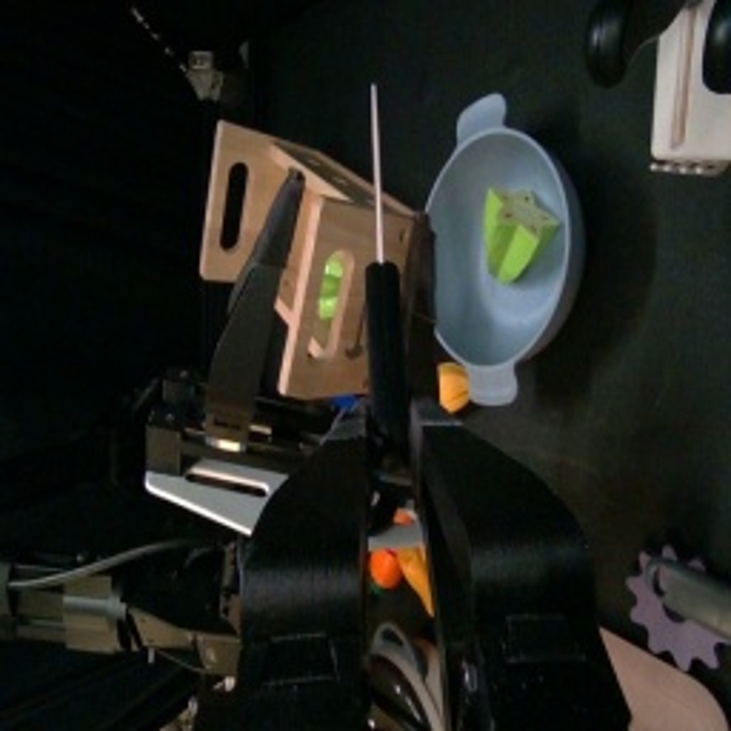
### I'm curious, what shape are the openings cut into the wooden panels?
They are long slots with rounded ends.

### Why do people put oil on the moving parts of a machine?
Oil reduces friction, so the parts move smoothly and wear out more slowly.

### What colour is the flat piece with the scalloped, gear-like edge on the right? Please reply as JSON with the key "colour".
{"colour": "purple"}

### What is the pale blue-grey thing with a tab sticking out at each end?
A bowl

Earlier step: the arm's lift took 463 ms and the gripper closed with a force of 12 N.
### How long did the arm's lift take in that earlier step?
The lift took 463 ms.

### in the picture how much farther away the wooden crate located at (255, 198) is than point (632, 209)
Report lengths in centimeters.
The wooden crate located at (255, 198) is 24.1 centimetres farther back.

